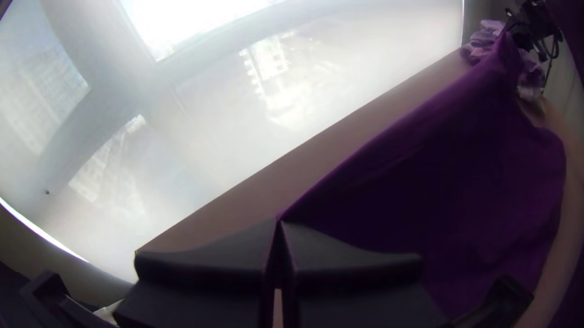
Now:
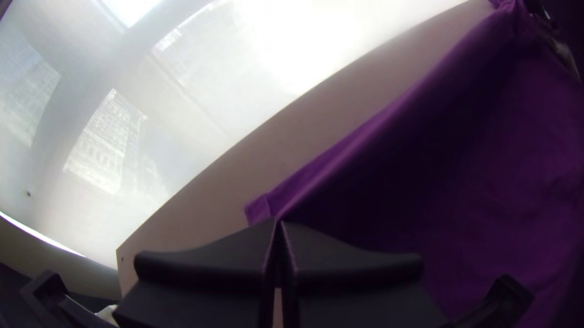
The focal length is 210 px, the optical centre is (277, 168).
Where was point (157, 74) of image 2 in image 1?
[178, 107]
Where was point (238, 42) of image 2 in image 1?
[244, 91]
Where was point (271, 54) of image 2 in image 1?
[267, 102]
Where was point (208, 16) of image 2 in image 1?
[225, 68]
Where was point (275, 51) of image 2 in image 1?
[270, 100]
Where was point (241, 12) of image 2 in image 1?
[249, 68]
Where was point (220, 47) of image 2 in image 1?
[230, 93]
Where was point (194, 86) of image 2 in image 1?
[207, 121]
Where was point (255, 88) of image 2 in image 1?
[252, 127]
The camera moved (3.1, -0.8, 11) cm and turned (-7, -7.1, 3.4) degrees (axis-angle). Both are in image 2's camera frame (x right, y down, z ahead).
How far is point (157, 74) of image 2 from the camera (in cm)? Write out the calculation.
In image 1: (178, 107)
Lens distortion: too large to triangulate
Estimated depth ≈ 26.7 cm
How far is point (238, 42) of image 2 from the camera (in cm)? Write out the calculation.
In image 1: (244, 91)
Lens distortion: too large to triangulate
Estimated depth ≈ 28.2 cm
